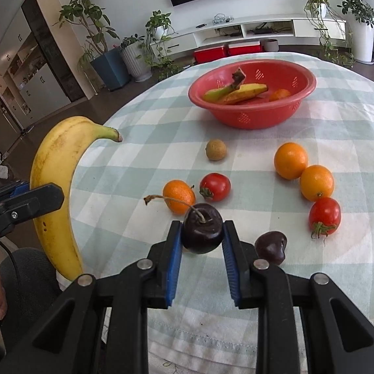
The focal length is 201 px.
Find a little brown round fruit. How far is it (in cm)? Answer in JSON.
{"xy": [216, 150], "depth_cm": 23.8}
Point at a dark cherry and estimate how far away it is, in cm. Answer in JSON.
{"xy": [202, 233], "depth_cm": 10.7}
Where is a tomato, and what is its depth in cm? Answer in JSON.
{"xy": [325, 215], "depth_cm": 13.8}
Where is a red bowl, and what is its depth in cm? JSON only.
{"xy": [299, 79], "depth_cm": 25.9}
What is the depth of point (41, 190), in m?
0.10
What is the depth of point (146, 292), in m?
0.07
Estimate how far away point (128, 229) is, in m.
0.22
